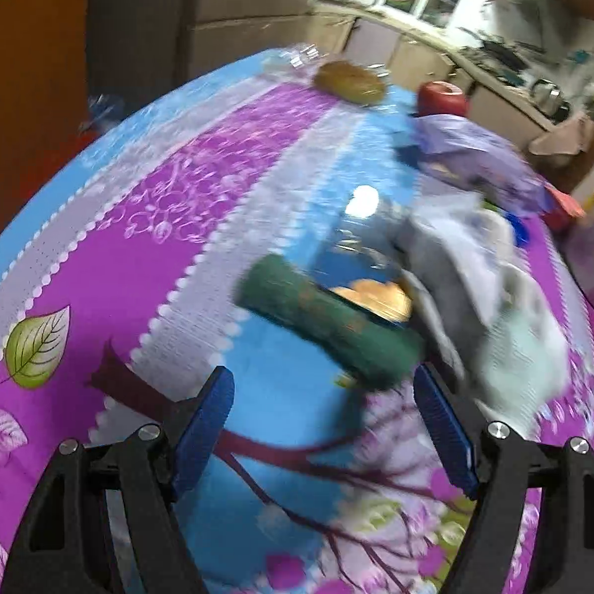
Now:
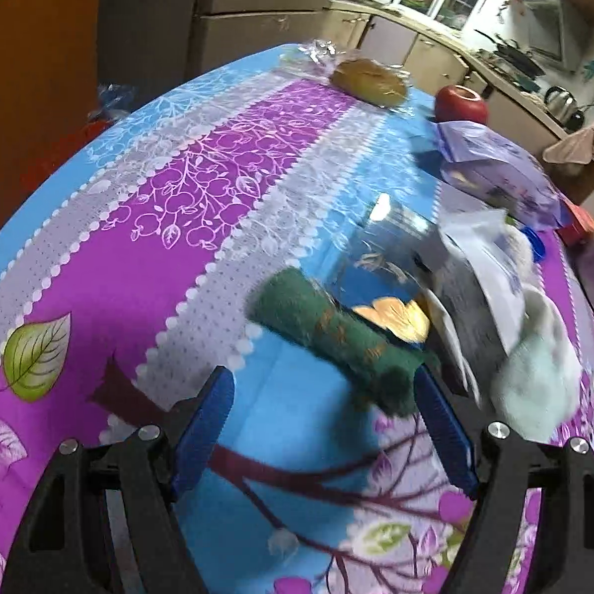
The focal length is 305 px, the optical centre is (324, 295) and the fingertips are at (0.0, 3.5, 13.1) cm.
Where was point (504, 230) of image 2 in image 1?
[481, 213]
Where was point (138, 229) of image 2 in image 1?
[131, 227]
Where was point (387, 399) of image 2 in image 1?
[371, 376]
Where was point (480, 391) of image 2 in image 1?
[463, 366]
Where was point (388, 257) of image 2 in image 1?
[365, 242]
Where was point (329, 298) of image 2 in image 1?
[311, 282]
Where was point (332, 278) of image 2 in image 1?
[313, 264]
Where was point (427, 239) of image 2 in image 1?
[403, 223]
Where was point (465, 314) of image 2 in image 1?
[443, 291]
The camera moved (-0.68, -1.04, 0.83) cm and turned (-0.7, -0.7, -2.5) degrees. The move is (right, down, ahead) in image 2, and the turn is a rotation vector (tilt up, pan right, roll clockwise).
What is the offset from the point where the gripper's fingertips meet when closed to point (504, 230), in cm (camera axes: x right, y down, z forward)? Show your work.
Same point in image 1: (481, 213)
Lens distortion: too large to triangulate
Depth by eye ≈ 15.0 cm
Right of the camera ≈ 10.3 cm
Down from the camera ≈ -3.7 cm
From the fingertips = (right, down, depth) - fingertips = (10.3, -3.7, 15.0) - (0.0, 3.5, 13.1) = (10.3, -7.2, 1.9) cm
Between the fingers? no
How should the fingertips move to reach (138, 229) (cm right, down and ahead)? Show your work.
Same point in image 1: (131, 227)
Lens distortion: too large to triangulate
Depth by eye ≈ 14.4 cm
Right of the camera ≈ -10.4 cm
Down from the camera ≈ -3.7 cm
From the fingertips = (right, down, depth) - fingertips = (-10.4, -3.7, 14.4) - (0.0, 3.5, 13.1) = (-10.4, -7.2, 1.3) cm
Between the fingers? no
